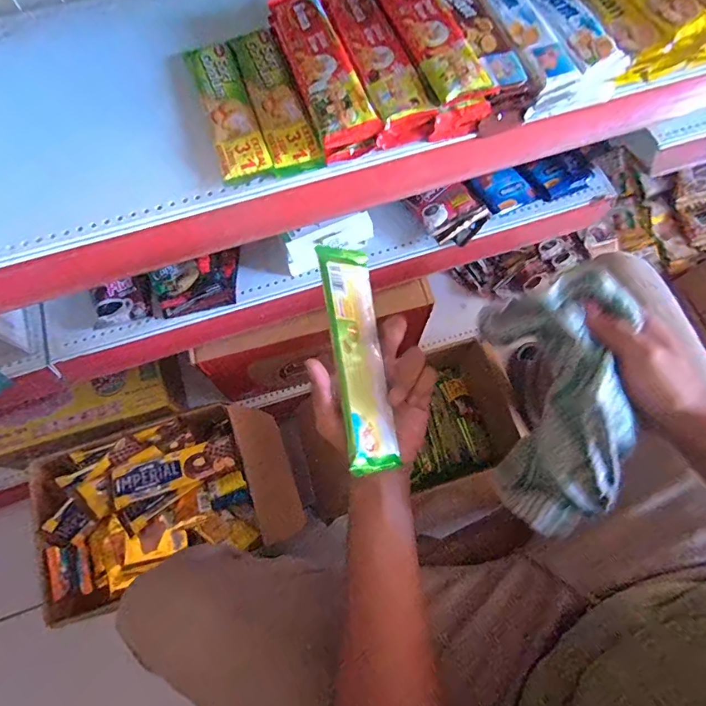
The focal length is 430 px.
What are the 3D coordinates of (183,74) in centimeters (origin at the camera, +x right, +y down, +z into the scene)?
(-18.6, -30.6, 47.9)

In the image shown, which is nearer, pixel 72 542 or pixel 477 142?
pixel 477 142

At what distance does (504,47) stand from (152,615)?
0.665 m

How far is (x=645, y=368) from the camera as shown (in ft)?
1.012

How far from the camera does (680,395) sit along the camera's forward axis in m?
0.302

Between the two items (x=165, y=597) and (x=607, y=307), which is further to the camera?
(x=165, y=597)

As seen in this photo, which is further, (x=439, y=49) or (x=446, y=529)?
(x=446, y=529)

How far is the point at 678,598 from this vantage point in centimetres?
35.8

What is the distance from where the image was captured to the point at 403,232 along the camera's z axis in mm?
647

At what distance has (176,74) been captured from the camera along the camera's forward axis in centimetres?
48.1

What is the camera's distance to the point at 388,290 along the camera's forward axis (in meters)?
0.707

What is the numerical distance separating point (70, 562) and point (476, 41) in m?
0.860

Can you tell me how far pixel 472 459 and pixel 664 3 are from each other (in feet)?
2.441

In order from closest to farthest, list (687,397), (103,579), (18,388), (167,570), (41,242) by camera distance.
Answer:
(687,397)
(41,242)
(167,570)
(103,579)
(18,388)

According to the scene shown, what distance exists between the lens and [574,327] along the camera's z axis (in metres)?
0.312

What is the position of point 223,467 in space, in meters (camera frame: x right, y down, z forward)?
(-0.200, 0.178, 0.660)

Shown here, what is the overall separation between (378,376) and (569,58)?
0.379 m

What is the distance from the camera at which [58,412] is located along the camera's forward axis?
74.7 cm

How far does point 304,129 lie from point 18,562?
1170mm

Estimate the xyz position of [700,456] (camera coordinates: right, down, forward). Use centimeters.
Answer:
(26.5, 7.9, 31.9)

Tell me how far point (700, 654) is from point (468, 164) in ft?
1.643

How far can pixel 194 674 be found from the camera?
1.315 feet

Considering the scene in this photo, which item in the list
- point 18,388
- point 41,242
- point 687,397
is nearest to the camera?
point 687,397
